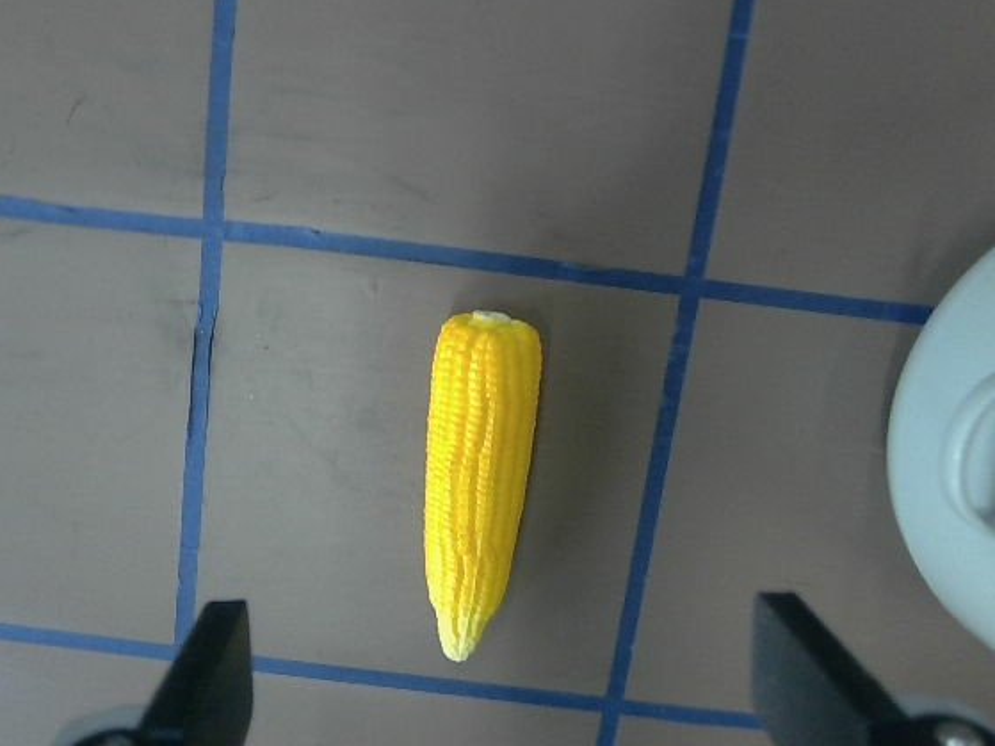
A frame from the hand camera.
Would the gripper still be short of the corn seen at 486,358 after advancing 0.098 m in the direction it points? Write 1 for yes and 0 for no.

1

